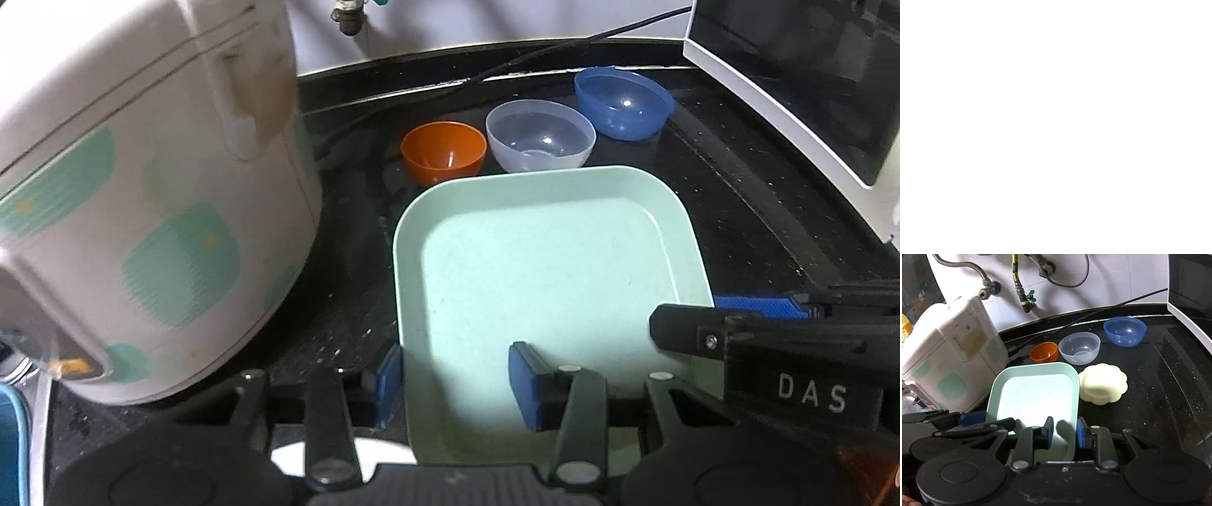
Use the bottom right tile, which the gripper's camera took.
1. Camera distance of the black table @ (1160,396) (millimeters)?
220 mm
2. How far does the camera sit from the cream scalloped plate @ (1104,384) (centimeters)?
27.2 cm
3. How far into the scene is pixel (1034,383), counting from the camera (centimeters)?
20.2 cm
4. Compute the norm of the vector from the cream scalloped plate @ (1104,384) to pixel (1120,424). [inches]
3.3 in
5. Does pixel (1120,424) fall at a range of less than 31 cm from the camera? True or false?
true
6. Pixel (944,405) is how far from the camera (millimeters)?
250 mm
